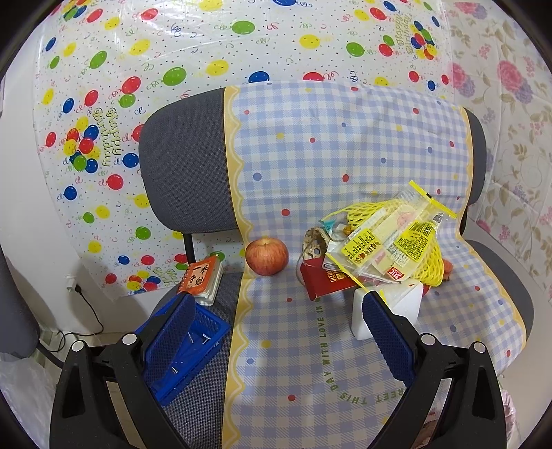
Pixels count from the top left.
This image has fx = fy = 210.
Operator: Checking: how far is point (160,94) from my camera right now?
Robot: That's 0.328 m.
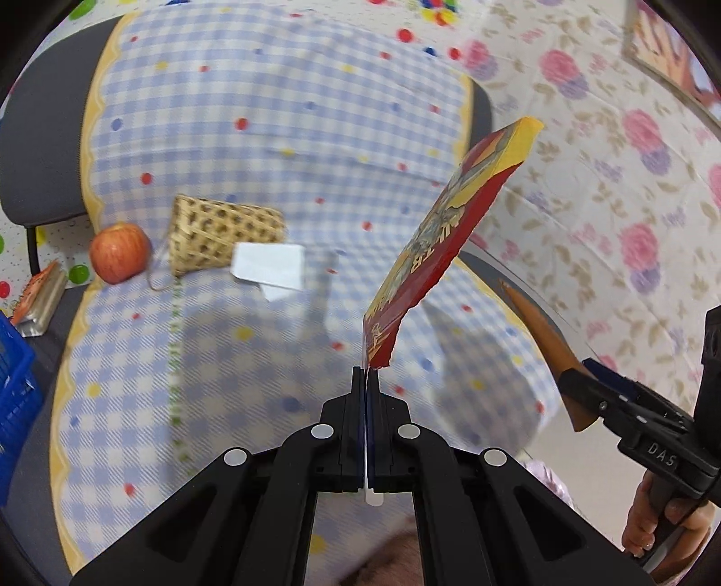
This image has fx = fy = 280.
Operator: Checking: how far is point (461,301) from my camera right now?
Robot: That's 0.377 m.
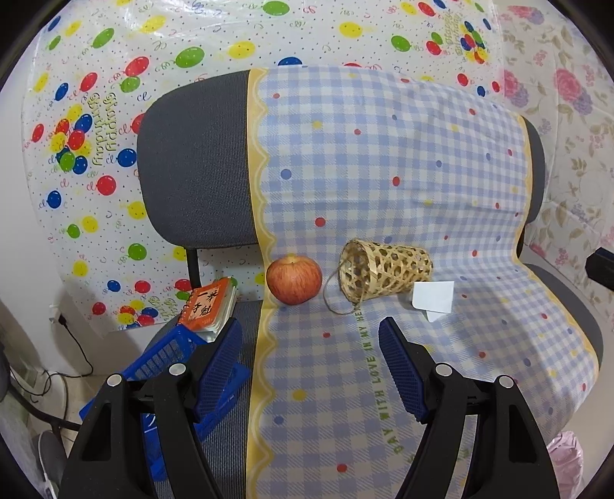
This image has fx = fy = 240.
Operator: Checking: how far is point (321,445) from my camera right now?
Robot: That's 0.174 m.
